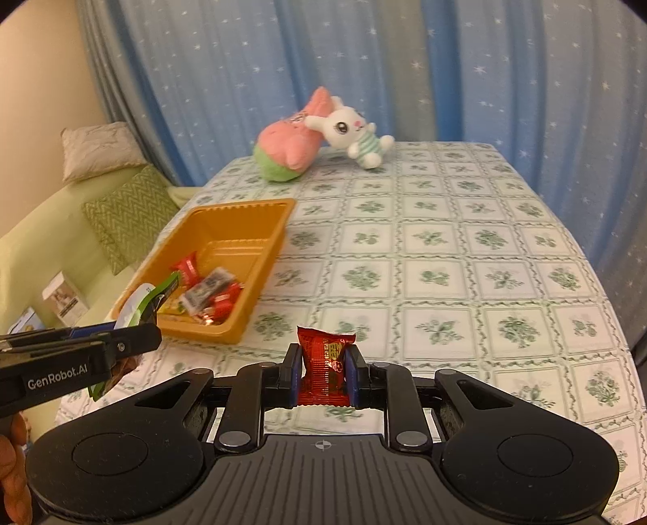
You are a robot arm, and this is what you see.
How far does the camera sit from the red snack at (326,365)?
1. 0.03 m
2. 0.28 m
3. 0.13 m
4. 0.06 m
3.

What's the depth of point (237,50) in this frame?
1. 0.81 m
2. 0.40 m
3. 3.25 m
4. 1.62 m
1.

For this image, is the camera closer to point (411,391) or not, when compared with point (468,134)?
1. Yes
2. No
1.

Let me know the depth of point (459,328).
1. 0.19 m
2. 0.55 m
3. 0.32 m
3.

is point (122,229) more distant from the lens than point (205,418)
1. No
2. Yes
2.

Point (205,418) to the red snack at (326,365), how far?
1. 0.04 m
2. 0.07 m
2.

